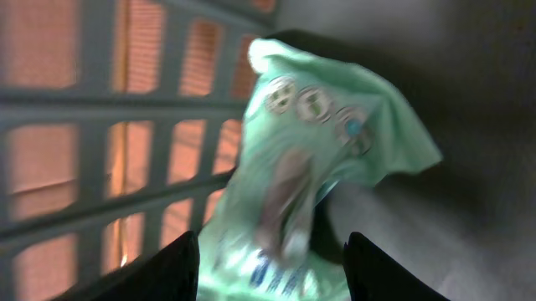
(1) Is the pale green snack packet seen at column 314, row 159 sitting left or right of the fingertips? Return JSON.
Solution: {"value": "right"}
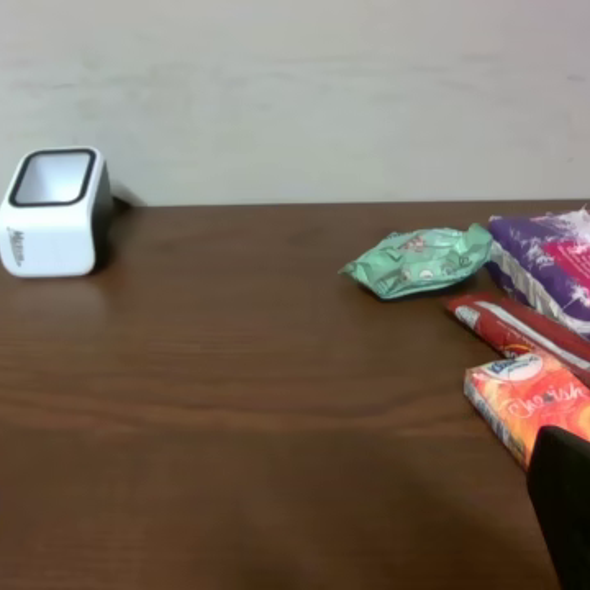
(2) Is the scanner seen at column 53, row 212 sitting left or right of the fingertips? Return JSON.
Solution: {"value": "left"}
